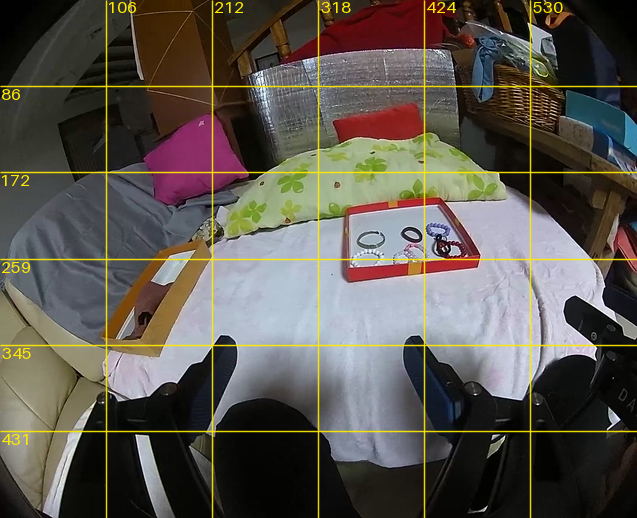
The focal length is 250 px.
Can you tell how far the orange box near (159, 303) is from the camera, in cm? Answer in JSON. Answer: {"value_cm": 48.1}
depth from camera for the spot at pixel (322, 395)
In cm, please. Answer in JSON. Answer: {"value_cm": 31.6}
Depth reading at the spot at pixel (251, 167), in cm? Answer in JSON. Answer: {"value_cm": 112.5}
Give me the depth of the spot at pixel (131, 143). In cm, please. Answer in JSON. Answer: {"value_cm": 283.6}
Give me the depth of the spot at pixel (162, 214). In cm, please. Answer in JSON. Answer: {"value_cm": 74.8}
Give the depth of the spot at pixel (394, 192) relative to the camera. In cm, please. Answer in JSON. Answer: {"value_cm": 62.5}
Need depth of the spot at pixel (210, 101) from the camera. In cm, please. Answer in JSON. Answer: {"value_cm": 81.5}
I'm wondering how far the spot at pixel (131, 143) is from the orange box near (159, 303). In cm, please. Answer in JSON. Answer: {"value_cm": 438.2}
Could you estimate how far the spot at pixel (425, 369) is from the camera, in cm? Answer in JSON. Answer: {"value_cm": 8.8}
